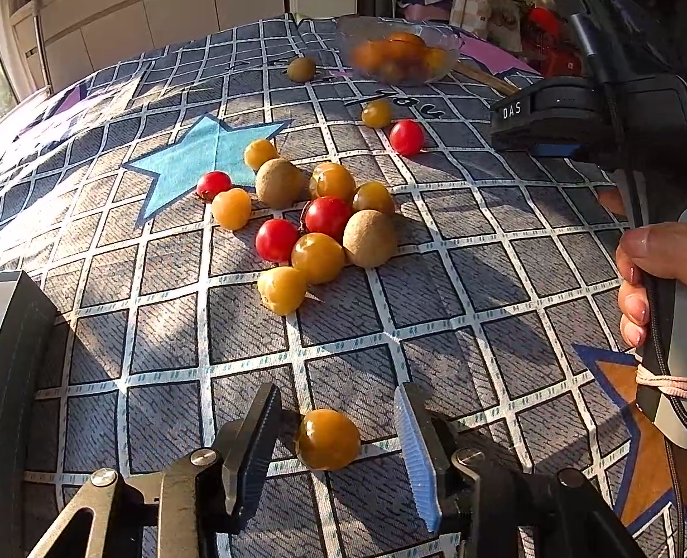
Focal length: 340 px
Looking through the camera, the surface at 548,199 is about 199mm away.
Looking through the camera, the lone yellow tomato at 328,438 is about 102mm away.
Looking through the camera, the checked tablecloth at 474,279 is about 159mm away.
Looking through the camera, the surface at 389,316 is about 146mm away.
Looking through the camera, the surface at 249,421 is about 91mm away.
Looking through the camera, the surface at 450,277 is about 159mm away.
